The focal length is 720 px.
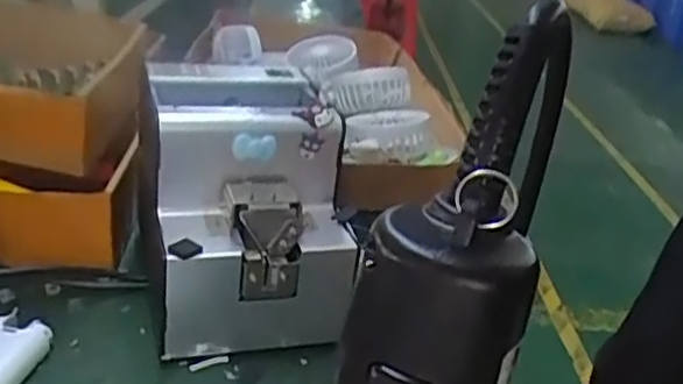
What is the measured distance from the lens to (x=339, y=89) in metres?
0.814

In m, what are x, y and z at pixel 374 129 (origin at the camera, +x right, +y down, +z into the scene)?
(0.034, -0.064, 0.742)

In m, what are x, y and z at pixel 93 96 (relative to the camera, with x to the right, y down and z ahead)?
(-0.222, -0.086, 0.649)

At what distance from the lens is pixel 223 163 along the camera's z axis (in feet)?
1.555

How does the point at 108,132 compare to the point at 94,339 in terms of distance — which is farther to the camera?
the point at 108,132

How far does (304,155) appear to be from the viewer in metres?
0.491

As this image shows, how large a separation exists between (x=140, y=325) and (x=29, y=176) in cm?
15.8

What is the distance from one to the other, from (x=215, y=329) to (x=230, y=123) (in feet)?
0.431

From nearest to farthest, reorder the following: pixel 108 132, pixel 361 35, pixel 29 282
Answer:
pixel 29 282, pixel 108 132, pixel 361 35

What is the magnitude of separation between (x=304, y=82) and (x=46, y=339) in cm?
25.9

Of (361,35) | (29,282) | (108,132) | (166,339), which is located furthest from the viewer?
(361,35)

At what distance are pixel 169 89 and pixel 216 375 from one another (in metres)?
0.209

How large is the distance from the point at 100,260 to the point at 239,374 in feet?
0.600

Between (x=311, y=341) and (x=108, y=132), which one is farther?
(x=108, y=132)

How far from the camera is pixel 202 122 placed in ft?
1.502

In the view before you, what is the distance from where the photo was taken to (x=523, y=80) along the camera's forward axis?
156 millimetres

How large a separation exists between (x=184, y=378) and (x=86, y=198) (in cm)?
14.8

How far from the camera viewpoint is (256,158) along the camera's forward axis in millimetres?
480

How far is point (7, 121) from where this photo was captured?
0.524 meters

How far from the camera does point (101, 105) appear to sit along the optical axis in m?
0.666

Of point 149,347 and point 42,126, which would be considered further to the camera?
point 42,126

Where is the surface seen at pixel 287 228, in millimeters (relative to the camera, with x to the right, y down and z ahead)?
(-35, 23, 463)

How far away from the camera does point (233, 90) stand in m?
0.547
